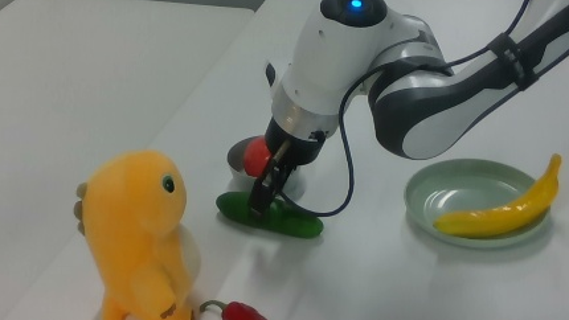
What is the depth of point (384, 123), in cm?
87.7
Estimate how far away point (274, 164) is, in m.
1.025
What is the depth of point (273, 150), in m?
1.014
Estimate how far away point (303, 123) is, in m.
0.952
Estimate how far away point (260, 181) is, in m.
1.016
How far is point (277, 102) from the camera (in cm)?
97.0
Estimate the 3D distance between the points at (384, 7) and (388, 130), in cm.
13.3
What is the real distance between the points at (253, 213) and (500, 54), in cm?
39.9
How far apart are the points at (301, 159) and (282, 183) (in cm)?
5.8
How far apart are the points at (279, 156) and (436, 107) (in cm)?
22.9
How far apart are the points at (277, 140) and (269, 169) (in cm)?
4.7
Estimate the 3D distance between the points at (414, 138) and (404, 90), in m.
0.053
